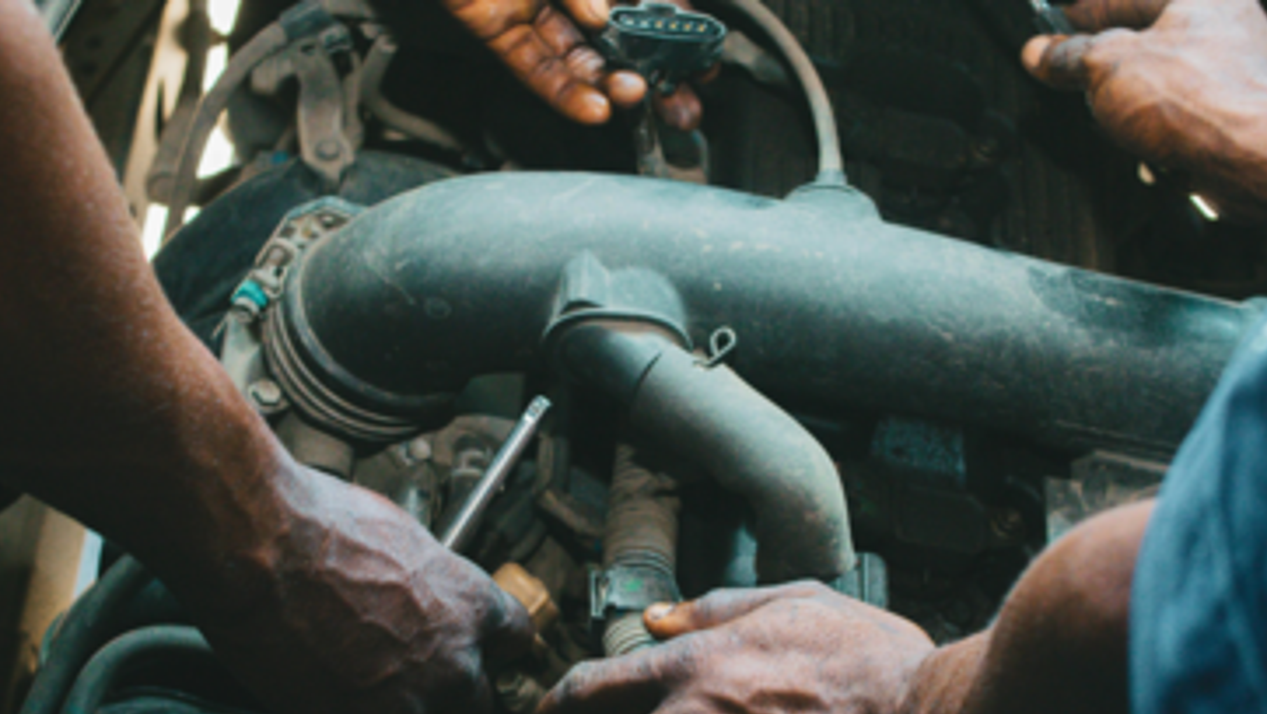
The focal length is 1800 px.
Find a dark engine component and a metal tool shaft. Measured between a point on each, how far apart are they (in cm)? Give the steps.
Dark engine component: pixel (754, 288), depth: about 78.9 cm
Metal tool shaft: pixel (495, 477), depth: about 78.5 cm
Gap across the image: about 14.0 cm
Depth gap = 78.9 - 78.5 = 0.4 cm
Distance = sqrt(gap across the image^2 + depth gap^2) = sqrt(14.0^2 + 0.4^2) = 14.0 cm
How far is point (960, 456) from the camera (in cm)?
85.5
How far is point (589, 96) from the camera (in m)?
0.90
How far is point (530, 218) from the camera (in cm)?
78.3
